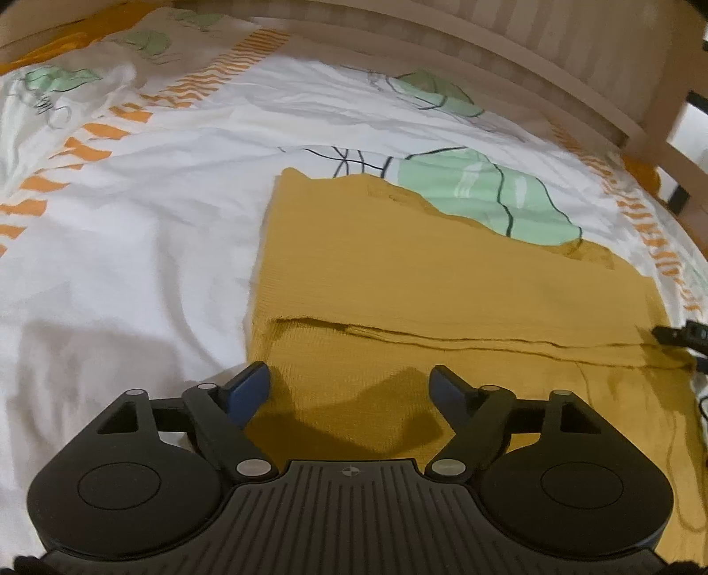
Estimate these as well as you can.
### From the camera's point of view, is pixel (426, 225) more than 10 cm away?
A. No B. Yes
B.

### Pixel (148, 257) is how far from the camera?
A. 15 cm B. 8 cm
A.

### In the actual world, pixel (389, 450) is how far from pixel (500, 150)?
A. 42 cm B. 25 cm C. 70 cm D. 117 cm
A.

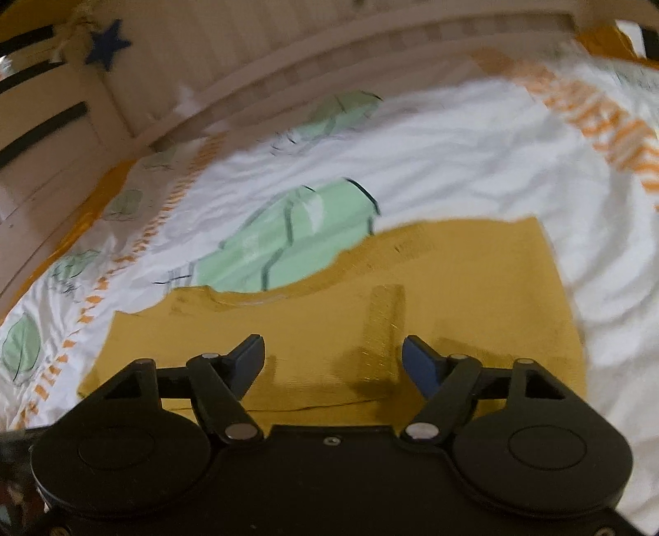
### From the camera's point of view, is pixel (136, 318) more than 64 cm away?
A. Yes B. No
B.

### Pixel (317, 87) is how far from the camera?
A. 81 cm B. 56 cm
A.

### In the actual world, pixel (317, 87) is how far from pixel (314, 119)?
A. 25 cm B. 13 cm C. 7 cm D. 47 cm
A.

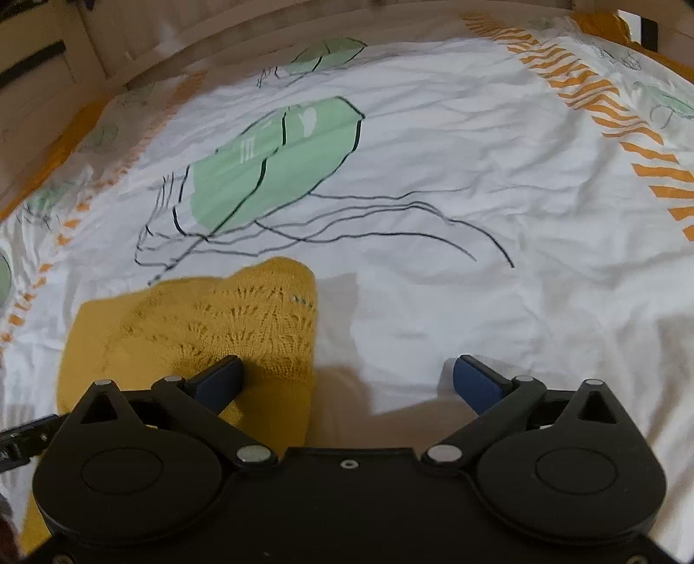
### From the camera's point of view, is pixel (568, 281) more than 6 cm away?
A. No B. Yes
B.

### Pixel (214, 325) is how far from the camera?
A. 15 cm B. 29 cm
A.

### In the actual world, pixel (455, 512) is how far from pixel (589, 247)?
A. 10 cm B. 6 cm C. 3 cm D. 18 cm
D.

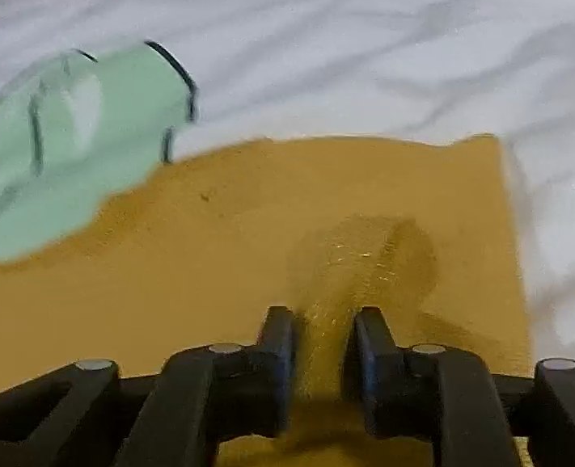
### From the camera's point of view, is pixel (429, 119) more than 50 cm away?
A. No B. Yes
A.

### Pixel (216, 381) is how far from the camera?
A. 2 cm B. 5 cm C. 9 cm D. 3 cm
C.

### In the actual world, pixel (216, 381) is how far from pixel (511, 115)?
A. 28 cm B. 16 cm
B.

